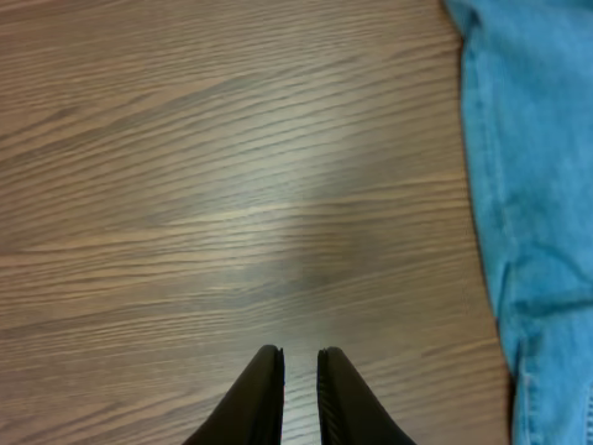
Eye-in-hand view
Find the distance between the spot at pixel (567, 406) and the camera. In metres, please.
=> I'd estimate 0.355 metres.
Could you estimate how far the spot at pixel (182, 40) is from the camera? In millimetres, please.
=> Depth: 359 millimetres.
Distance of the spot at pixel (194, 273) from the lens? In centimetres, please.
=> 37.9 centimetres from the camera.
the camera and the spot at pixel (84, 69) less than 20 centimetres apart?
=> nope
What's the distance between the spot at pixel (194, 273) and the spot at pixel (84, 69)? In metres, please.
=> Close to 0.211 metres.
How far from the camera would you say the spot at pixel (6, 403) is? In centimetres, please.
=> The camera is 39.1 centimetres from the spot at pixel (6, 403).
